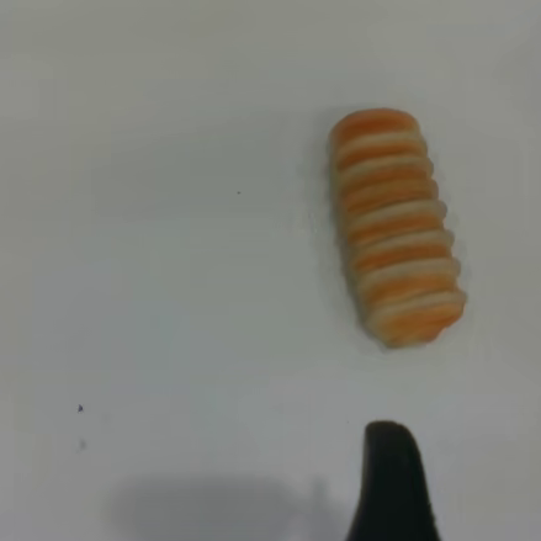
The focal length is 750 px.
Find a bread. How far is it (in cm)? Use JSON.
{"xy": [404, 268], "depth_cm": 43.1}
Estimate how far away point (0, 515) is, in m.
0.425
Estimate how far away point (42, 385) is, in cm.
44.5
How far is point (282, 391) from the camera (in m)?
0.449
